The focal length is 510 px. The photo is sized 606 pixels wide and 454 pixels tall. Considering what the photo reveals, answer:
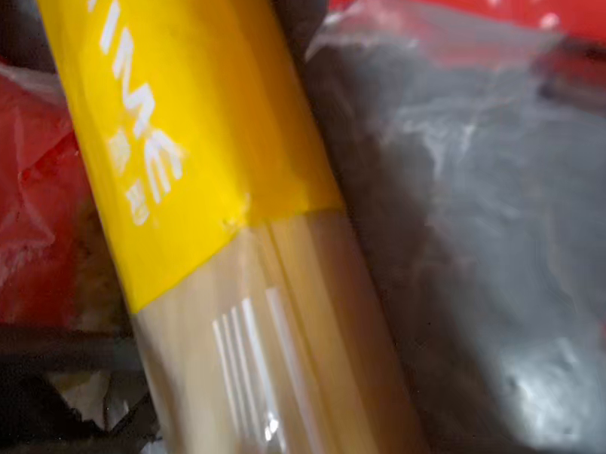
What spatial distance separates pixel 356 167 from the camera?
106mm

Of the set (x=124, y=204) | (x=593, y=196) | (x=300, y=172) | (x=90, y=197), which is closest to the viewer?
(x=593, y=196)

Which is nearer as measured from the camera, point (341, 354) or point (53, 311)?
point (341, 354)

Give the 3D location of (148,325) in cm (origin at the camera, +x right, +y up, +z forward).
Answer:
(-3.7, -2.2, 12.4)

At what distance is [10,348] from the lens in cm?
16.4

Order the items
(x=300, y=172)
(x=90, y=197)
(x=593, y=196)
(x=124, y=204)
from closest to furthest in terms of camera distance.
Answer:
(x=593, y=196), (x=300, y=172), (x=124, y=204), (x=90, y=197)

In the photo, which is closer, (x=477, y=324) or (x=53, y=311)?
(x=477, y=324)

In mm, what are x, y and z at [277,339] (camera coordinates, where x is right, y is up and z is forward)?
(-4, -18, 88)

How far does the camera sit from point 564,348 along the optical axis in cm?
7.9

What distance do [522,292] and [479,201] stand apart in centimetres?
1.6

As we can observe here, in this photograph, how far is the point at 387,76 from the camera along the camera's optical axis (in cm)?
9.7

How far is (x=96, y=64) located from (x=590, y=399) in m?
0.117

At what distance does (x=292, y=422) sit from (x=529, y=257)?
1.85 inches

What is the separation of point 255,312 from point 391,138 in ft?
0.133

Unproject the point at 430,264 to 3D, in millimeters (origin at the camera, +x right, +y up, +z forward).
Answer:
(24, -7, 96)

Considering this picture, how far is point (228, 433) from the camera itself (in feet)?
0.323

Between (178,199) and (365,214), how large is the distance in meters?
0.038

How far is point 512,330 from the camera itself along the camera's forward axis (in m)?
0.085

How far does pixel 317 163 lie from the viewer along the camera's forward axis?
9.9 cm

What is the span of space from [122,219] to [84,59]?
0.037 metres

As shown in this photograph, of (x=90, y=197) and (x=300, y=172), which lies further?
(x=90, y=197)

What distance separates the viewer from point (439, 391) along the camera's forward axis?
0.097m

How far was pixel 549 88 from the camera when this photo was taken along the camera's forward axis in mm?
75
